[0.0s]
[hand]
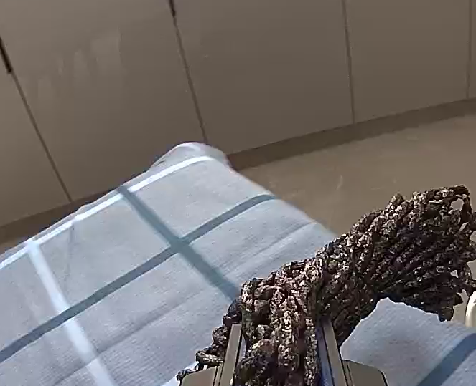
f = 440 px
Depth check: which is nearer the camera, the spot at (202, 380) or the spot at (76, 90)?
spot at (202, 380)
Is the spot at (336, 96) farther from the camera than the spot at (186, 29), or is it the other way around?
spot at (336, 96)
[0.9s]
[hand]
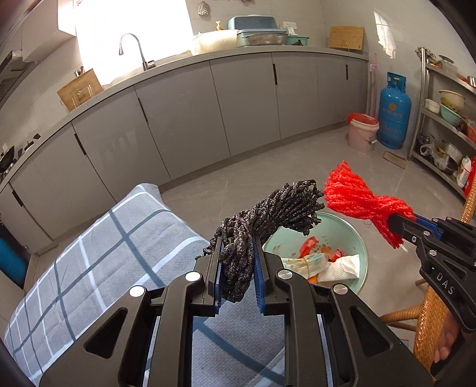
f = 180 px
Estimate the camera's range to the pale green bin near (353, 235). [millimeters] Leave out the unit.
319
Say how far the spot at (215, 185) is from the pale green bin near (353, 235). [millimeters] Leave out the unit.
931
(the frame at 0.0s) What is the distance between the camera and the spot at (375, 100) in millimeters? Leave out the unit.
1223
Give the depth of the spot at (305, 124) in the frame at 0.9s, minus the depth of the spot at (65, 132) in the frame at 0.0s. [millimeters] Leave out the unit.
209
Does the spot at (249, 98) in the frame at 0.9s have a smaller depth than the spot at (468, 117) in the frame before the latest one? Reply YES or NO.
YES
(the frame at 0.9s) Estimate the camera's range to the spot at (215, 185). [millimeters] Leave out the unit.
1159
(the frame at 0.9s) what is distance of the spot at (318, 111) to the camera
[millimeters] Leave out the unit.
1276
